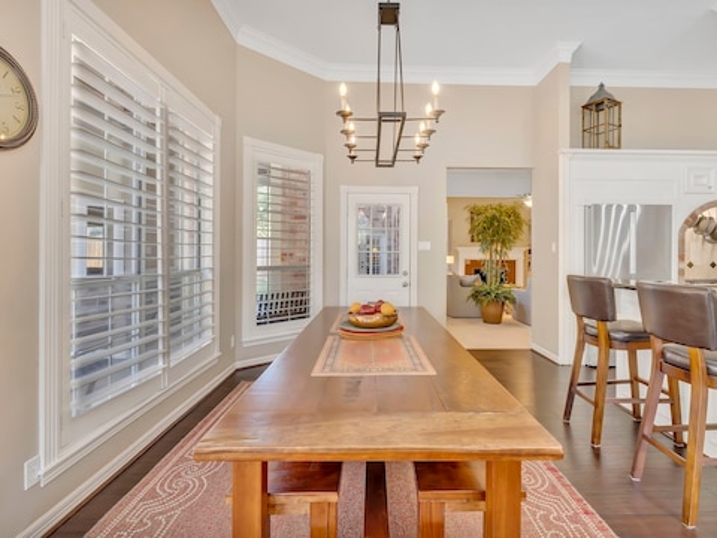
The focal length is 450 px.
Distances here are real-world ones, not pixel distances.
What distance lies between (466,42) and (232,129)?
2.61 m

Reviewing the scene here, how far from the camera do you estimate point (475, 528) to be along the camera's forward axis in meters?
1.91

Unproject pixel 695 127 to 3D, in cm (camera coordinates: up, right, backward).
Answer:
(172, 412, -522)

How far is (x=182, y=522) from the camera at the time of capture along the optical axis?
2.01 metres

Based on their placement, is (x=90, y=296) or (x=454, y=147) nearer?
(x=90, y=296)

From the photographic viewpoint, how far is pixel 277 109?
15.9 feet

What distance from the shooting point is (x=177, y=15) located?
3.18 meters

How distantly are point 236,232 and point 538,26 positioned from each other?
11.9 feet

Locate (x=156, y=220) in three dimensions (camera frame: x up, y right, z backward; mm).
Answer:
(315, -1304, -2964)

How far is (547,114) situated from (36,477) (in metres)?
5.32

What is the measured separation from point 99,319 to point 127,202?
2.37ft

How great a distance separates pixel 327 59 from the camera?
16.8ft

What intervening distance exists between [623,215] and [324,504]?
4.51 metres

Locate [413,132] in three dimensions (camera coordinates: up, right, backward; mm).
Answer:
(1705, 692, -5525)

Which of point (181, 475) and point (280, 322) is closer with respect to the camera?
point (181, 475)

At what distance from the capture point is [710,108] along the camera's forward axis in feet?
17.1

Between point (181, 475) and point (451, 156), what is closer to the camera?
point (181, 475)

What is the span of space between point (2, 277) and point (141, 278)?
3.25ft

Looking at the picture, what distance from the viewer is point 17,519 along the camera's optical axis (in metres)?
1.83

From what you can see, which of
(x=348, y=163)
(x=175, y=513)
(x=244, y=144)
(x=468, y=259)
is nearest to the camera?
(x=175, y=513)

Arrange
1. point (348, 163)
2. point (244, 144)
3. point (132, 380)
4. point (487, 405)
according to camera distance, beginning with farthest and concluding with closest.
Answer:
1. point (348, 163)
2. point (244, 144)
3. point (132, 380)
4. point (487, 405)

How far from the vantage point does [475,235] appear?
846 cm

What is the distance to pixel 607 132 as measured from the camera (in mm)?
4764
